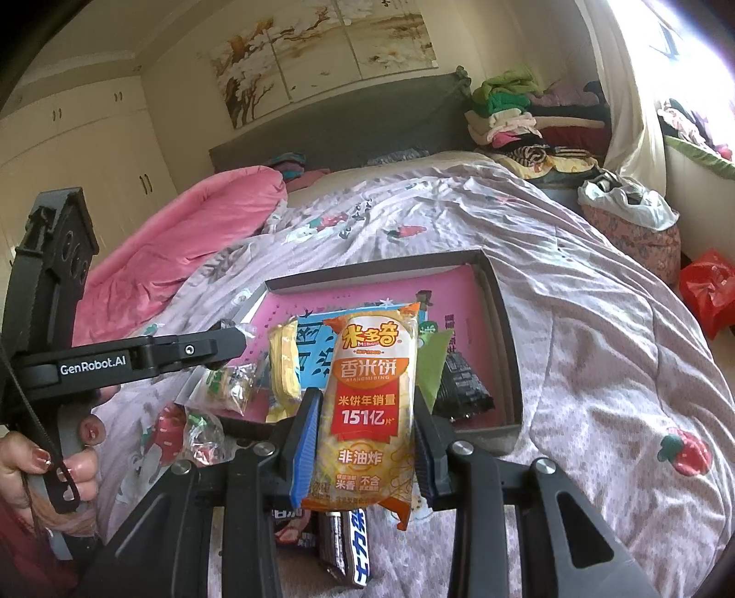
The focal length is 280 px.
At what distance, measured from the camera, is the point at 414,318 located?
12.9 cm

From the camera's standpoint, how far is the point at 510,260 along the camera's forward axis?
319 mm

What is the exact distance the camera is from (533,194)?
494mm

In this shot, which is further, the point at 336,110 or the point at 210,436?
the point at 336,110

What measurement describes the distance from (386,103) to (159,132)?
2.329 meters

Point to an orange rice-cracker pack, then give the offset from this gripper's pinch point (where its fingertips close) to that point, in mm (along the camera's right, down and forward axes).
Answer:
(371, 395), offset (2, -9, -26)

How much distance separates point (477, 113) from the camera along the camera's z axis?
4.390ft

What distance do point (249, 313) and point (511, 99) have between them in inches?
68.46

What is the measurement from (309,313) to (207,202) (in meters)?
0.772

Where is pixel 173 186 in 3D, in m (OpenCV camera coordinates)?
(-1.986, -1.405, 2.189)

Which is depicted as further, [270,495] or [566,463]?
[566,463]

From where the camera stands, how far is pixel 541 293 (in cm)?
24.6

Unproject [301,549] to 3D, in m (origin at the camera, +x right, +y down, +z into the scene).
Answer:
(-0.039, 0.138, 0.127)

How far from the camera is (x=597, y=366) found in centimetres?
17.1

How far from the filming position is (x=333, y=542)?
11.9 centimetres

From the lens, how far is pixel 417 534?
5.14 inches

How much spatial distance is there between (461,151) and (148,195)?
8.916 feet

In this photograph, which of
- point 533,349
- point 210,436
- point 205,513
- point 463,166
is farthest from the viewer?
point 463,166
